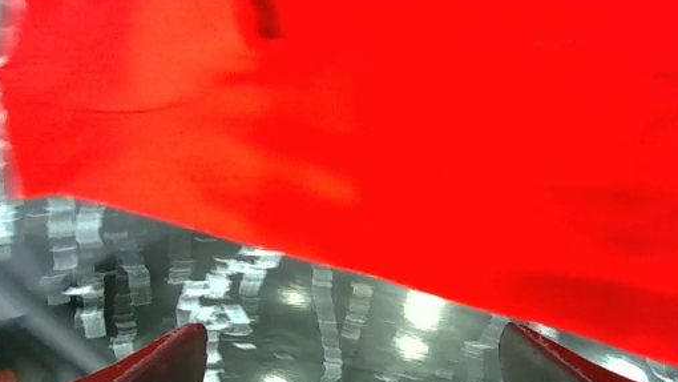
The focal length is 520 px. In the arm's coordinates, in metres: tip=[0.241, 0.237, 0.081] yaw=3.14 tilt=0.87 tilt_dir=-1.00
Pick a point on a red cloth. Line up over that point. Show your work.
Red cloth: pixel (528, 131)
Going straight down, the gripper lands at: (446, 293)
Offset right in the picture ≈ 0.029 m
Offset up in the picture ≈ 0.060 m
Picture right, in the arm's axes = (cos(yaw), sin(yaw)) = (cos(3.14), sin(3.14)) = (-1.000, 0.002)
Picture up, in the arm's axes = (-sin(yaw), cos(yaw)) = (-0.002, -1.000)
Move = offset right × picture right + offset up × picture up = 0.029 × (-1.000, 0.002) + 0.060 × (-0.002, -1.000) = (-0.029, -0.060) m
New position = tip + move = (0.241, 0.237) + (-0.029, -0.060) = (0.212, 0.177) m
Length of the move = √((-0.029)² + (-0.060)²) = 0.067 m
Already lined up (within 0.02 m)? 0.067 ≥ 0.02, so no
